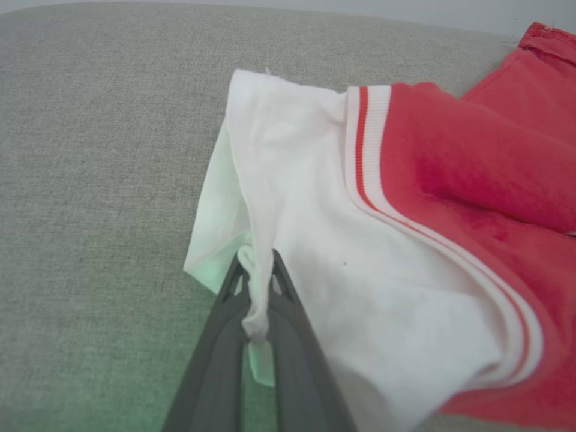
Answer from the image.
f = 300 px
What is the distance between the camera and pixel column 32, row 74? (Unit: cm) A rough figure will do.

17 centimetres.

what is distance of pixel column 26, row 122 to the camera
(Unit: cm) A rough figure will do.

Looks like 15 centimetres.

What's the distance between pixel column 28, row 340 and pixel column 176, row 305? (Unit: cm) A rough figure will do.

The distance is about 5 centimetres.

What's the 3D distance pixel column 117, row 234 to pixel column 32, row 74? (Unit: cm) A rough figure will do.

roughly 15 centimetres

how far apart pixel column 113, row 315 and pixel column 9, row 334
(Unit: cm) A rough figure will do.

It comes to 4 centimetres.

